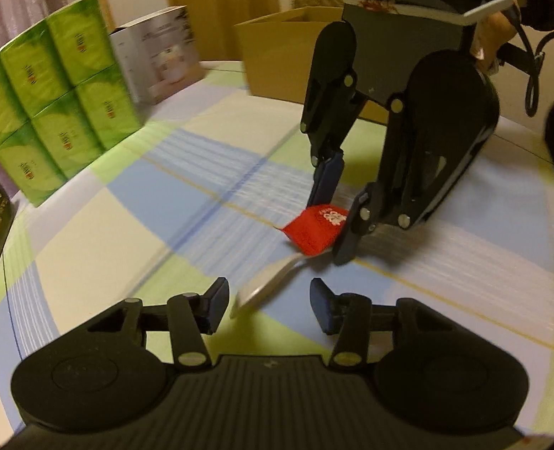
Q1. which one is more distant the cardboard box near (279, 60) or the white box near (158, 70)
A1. It's the white box.

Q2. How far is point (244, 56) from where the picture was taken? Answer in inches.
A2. About 13.8in from the camera.

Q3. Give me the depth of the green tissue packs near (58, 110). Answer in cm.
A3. The green tissue packs near (58, 110) sits about 26.7cm away.

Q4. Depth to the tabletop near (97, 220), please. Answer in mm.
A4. 264mm, roughly.

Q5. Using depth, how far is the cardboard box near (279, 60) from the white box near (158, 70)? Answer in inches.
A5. ~10.4in

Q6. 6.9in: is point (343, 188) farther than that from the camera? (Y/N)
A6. Y

